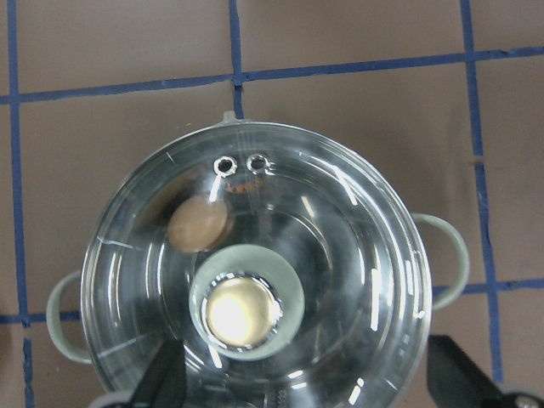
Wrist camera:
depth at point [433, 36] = 40.7 centimetres
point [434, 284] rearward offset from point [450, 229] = 12.0 centimetres
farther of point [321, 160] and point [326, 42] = point [326, 42]
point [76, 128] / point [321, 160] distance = 28.7 centimetres
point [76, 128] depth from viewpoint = 42.2 centimetres
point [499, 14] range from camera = 40.5 centimetres
